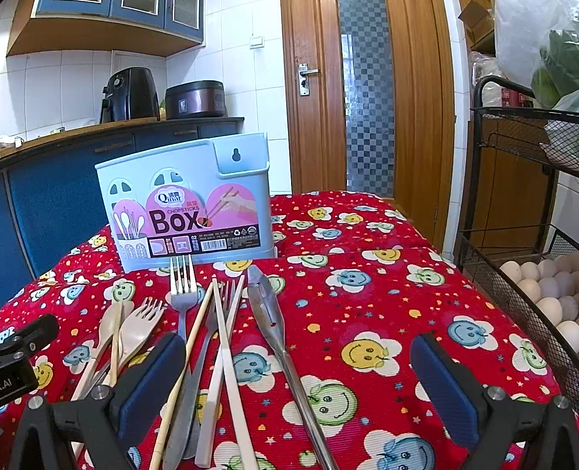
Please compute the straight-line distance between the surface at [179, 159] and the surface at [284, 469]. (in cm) Approx. 24.9 centimetres.
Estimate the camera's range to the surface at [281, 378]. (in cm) Approx. 14.3 centimetres.
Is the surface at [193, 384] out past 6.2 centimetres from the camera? Yes.
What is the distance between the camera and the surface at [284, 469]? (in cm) Approx. 8.8 centimetres.
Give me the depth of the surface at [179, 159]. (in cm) Approx. 23.4 centimetres.
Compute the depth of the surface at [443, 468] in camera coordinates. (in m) Approx. 0.073 metres.
